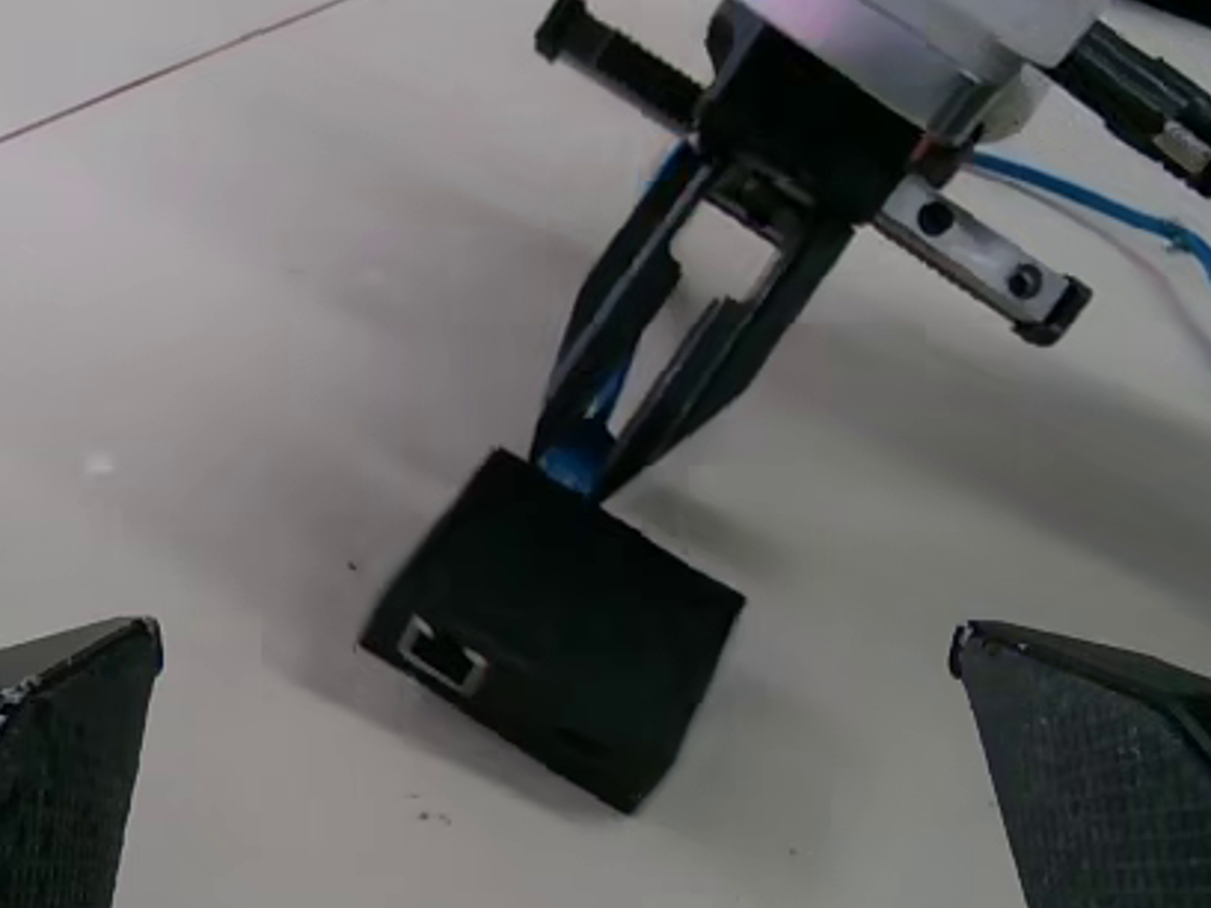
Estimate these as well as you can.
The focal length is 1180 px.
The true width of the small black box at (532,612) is 55 mm.
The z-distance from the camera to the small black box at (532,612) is 203 mm.
